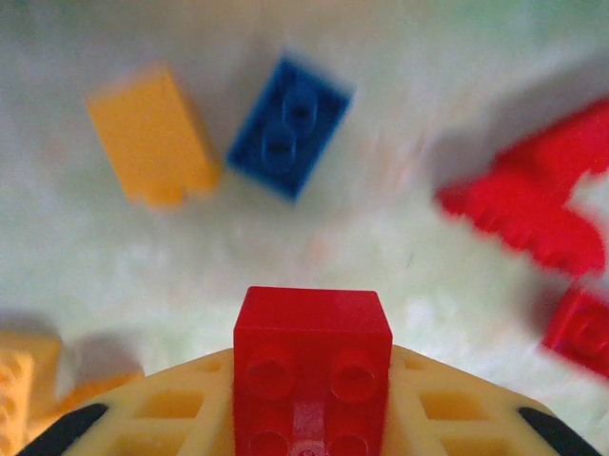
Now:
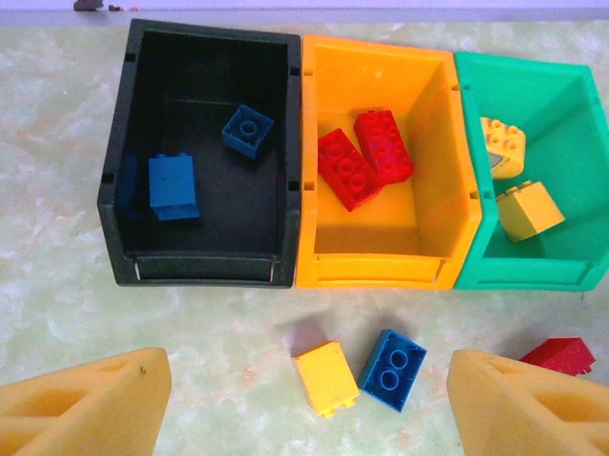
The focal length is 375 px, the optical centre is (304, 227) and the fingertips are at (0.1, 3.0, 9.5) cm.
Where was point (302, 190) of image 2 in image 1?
out of view
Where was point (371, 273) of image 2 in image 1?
out of view
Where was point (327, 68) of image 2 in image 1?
out of view
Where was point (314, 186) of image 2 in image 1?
out of view
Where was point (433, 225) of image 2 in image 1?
out of view
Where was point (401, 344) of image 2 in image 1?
[305, 87]
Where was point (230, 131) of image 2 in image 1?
out of view
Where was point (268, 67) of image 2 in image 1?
out of view
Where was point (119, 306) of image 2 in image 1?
out of view
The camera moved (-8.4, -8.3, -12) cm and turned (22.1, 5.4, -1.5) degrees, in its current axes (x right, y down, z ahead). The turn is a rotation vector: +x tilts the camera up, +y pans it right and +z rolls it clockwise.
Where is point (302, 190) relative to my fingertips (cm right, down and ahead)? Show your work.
Match in image 1: out of view, so can't triangulate
Estimated depth ≈ 23.5 cm
Right of the camera = (x - centre x) × depth / focal length = (302 - 304) × 23.5 / 375 = -0.1 cm
Down from the camera = (y - centre y) × depth / focal length = (190 - 227) × 23.5 / 375 = -2.3 cm
Offset = (right, down, depth) - fingertips = (-0.1, -2.3, 23.5) - (0.1, 3.0, 9.5) = (-0.2, -5.3, 14.0) cm
Between the fingers? no
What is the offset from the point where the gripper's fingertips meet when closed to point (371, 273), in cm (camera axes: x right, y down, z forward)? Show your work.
Match in image 1: out of view, so can't triangulate
Estimated depth ≈ 26.8 cm
Right of the camera = (x - centre x) × depth / focal length = (371 - 304) × 26.8 / 375 = 4.8 cm
Down from the camera = (y - centre y) × depth / focal length = (273 - 227) × 26.8 / 375 = 3.3 cm
Offset = (right, down, depth) - fingertips = (4.8, 3.3, 26.8) - (0.1, 3.0, 9.5) = (4.7, 0.3, 17.3) cm
Between the fingers? no
